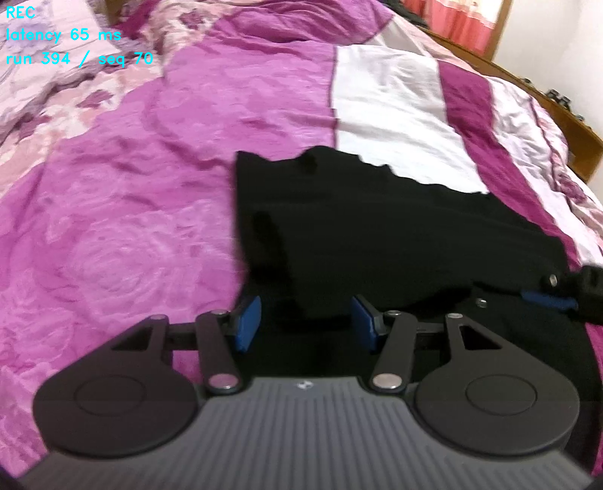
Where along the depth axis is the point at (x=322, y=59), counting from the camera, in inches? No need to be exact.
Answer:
27
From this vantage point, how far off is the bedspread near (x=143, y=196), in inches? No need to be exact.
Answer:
10
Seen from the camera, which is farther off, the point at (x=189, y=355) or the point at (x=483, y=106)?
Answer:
point at (x=483, y=106)
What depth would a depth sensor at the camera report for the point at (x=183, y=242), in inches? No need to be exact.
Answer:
9
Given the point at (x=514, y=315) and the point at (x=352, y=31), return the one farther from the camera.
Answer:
point at (x=352, y=31)
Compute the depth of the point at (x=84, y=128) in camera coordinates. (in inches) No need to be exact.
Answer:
12
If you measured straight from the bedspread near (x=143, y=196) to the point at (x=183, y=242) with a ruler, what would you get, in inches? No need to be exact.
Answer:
3
